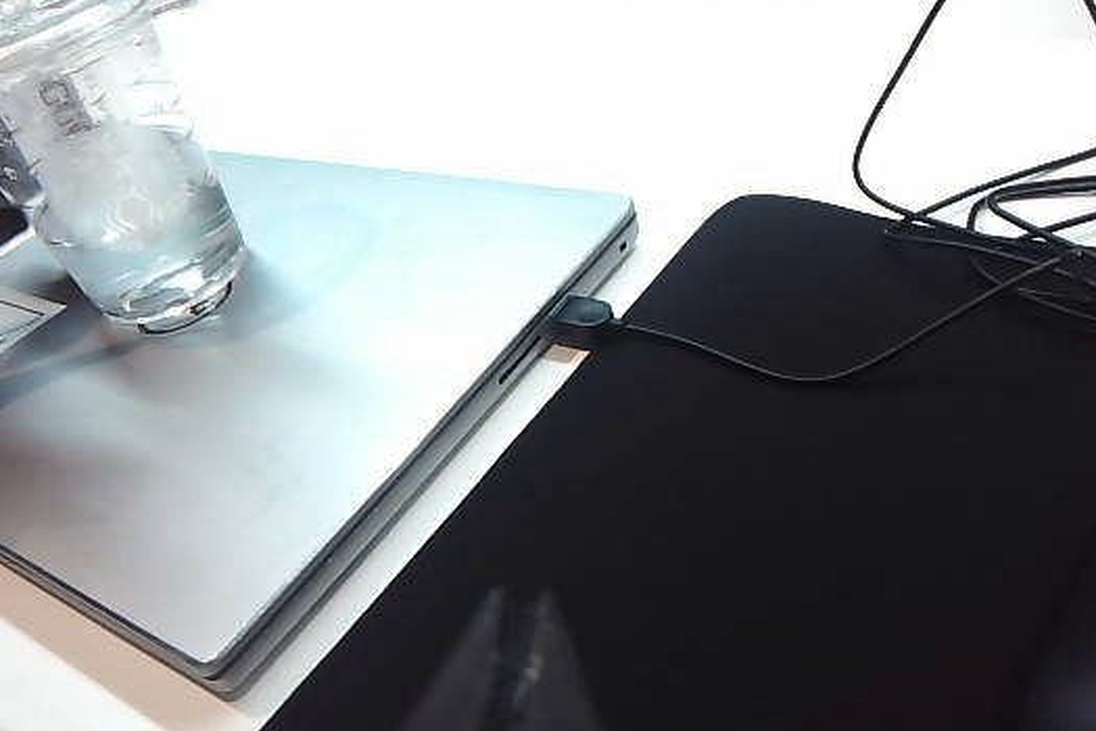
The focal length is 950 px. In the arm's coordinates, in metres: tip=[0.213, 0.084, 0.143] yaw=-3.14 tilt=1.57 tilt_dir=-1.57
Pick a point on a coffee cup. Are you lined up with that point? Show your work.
Coffee cup: pixel (111, 151)
Spot straight below the gripper: below the image
Offset right in the image ≈ -0.196 m
Offset up in the image ≈ 0.260 m
Image right, in the arm's axes = (cos(yaw), sin(yaw)) = (cos(-3.14), sin(-3.14)) = (-1.000, -0.002)
Image up, in the arm's axes = (-sin(yaw), cos(yaw)) = (0.002, -1.000)
Move = offset right · image right + offset up · image up = -0.196 · (-1.000, -0.002) + 0.260 · (0.002, -1.000) = (0.197, -0.260) m
Goal = tip + move = (0.213, 0.084) + (0.197, -0.260) = (0.410, -0.176) m
Length of the move = √(0.197² + (-0.260)²) = 0.326 m
Lined up (within 0.02 m)? 0.326 ≥ 0.02, so no
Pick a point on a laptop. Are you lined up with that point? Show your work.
Laptop: pixel (332, 395)
Spot straight below the gripper: below the image
Offset right in the image ≈ -0.116 m
Offset up in the image ≈ 0.189 m
Image right, in the arm's axes = (cos(yaw), sin(yaw)) = (cos(-3.14), sin(-3.14)) = (-1.000, -0.002)
Image up, in the arm's axes = (-sin(yaw), cos(yaw)) = (0.002, -1.000)
Move = offset right · image right + offset up · image up = -0.116 · (-1.000, -0.002) + 0.189 · (0.002, -1.000) = (0.116, -0.189) m
Goal = tip + move = (0.213, 0.084) + (0.116, -0.189) = (0.329, -0.105) m
Length of the move = √(0.116² + (-0.189)²) = 0.222 m
Lined up (within 0.02 m)? 0.222 ≥ 0.02, so no
